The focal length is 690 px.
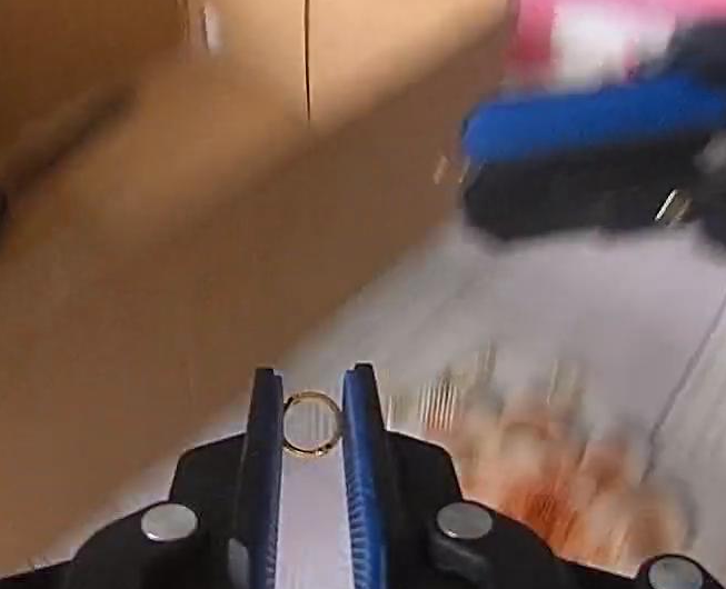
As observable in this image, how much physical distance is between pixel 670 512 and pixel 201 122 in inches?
11.49

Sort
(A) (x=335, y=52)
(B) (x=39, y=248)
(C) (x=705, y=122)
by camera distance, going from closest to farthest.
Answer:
1. (C) (x=705, y=122)
2. (B) (x=39, y=248)
3. (A) (x=335, y=52)

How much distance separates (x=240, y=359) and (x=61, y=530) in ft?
0.278

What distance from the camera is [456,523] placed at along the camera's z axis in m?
0.080

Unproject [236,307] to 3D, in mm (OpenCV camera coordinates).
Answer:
(-38, 4, 205)

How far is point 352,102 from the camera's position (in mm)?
193

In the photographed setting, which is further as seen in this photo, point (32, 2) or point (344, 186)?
point (32, 2)

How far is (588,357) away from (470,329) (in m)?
0.051

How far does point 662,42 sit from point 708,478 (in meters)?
0.289

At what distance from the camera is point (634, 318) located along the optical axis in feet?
0.929

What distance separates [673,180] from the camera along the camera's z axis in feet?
0.333

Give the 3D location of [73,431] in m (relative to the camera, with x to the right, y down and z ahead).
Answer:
(-0.079, 0.040, 0.176)

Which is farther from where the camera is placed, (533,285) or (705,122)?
(533,285)

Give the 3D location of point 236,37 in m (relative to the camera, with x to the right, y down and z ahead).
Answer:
(-0.072, -0.147, 0.368)

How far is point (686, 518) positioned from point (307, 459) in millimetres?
143

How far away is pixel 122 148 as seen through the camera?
33.1cm

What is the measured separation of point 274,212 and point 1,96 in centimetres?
22.0

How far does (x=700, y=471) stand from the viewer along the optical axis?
9.40 inches

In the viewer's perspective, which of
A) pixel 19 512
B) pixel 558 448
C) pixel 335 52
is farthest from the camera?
pixel 335 52

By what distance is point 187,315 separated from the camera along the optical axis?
187 millimetres

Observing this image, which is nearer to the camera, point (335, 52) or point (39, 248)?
point (39, 248)

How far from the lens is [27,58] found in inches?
12.38

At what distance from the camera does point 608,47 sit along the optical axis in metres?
0.388
